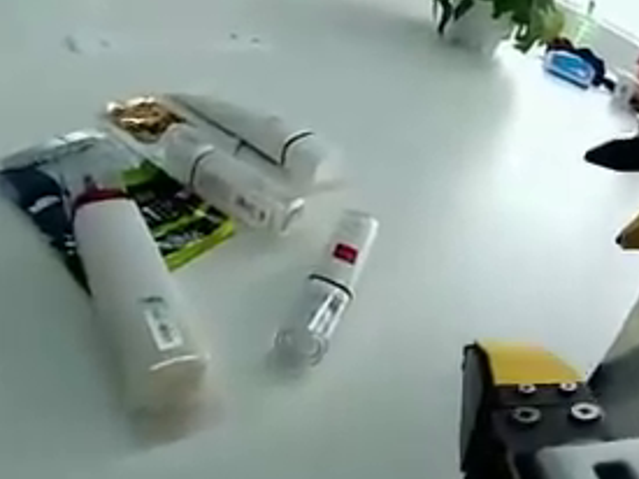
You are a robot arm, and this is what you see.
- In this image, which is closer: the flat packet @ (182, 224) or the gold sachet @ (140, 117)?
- The flat packet
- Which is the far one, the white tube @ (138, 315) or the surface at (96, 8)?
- The surface at (96, 8)
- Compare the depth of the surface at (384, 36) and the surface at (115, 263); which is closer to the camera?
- The surface at (115, 263)
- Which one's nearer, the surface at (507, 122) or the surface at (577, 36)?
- The surface at (507, 122)
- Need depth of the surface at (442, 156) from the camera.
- About 0.543 metres
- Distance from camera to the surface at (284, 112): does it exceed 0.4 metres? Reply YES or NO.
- YES
